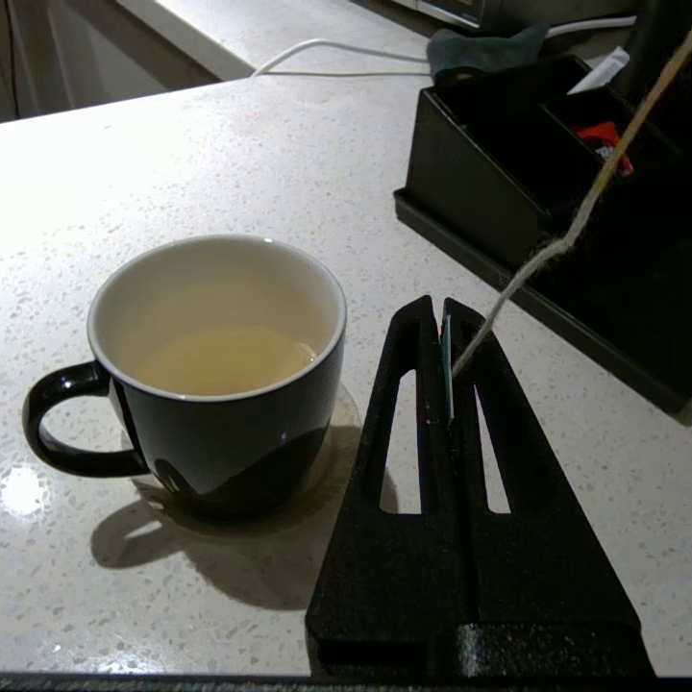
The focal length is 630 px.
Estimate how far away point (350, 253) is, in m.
0.42
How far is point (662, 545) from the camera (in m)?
0.28
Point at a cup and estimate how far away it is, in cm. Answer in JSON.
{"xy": [227, 445], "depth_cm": 21.8}
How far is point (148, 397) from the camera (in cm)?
19.9
